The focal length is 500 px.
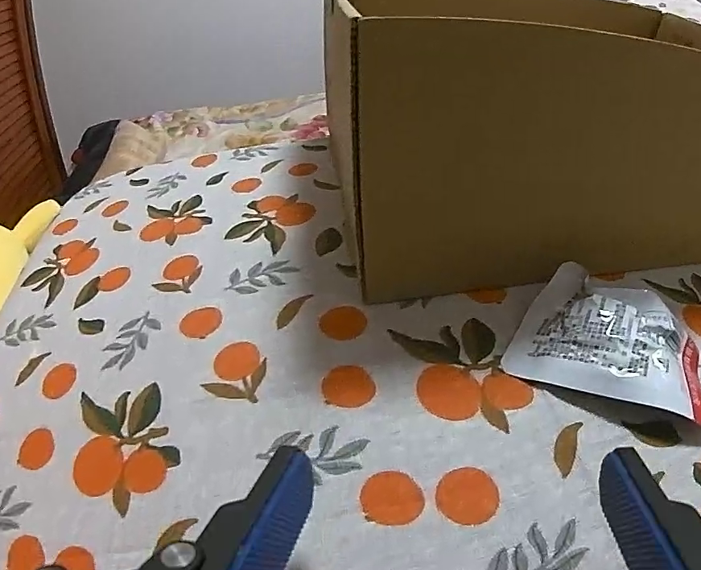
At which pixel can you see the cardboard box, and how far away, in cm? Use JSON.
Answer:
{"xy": [583, 153], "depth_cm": 17.7}

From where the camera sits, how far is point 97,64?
1735 millimetres

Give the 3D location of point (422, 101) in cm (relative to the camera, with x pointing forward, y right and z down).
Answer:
(16.0, 2.2, -6.3)

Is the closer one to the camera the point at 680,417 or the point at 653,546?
the point at 653,546

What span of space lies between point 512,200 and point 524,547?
13.1cm

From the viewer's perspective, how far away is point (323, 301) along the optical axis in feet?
0.733

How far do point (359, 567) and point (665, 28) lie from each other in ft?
1.531

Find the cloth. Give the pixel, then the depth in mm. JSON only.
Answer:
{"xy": [270, 370], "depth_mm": 193}

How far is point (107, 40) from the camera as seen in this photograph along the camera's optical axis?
168.9cm

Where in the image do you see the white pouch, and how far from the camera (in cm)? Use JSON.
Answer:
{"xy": [612, 346], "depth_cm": 16.5}

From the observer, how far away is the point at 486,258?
209 mm

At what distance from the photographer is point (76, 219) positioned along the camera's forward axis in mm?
316

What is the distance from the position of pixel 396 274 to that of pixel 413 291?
0.042ft

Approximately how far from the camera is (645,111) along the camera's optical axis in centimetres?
16.5

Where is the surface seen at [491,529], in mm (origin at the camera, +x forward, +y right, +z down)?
(132, 40, 74)

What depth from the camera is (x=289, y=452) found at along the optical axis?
109mm

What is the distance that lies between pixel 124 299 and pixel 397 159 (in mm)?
156

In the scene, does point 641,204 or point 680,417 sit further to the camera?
point 641,204

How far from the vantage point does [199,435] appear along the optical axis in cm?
17.0
